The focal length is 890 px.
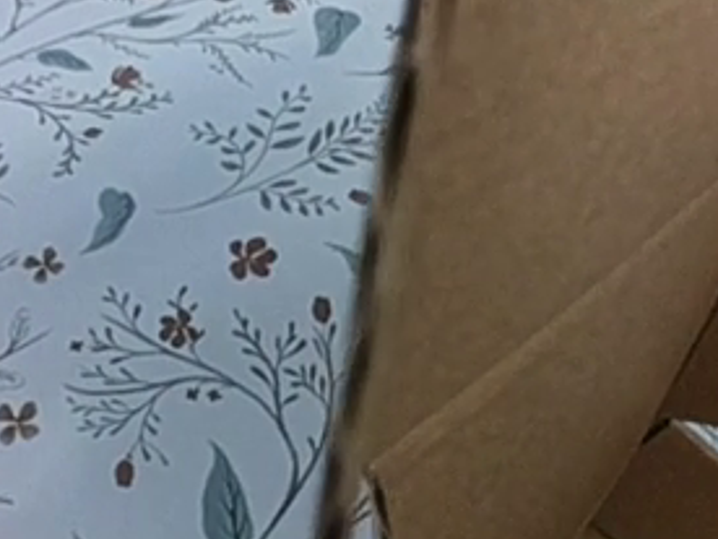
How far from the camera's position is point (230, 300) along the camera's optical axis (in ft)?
0.927

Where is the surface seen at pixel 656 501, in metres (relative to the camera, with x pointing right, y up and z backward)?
(0.080, -0.063, -0.225)

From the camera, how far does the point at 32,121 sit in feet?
1.008

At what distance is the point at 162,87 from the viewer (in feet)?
1.071

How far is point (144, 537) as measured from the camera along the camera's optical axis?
0.773 ft

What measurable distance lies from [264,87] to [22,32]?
0.101 m

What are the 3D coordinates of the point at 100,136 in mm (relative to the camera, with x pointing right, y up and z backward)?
(-93, 48, -309)

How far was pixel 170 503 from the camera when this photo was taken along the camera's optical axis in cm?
24.2

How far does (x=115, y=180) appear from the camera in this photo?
0.299 meters

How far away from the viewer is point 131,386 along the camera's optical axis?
0.851ft

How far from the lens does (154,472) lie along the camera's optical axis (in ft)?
0.809

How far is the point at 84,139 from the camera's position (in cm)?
30.7

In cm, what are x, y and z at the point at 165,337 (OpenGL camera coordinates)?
(-6.0, -2.1, -27.1)
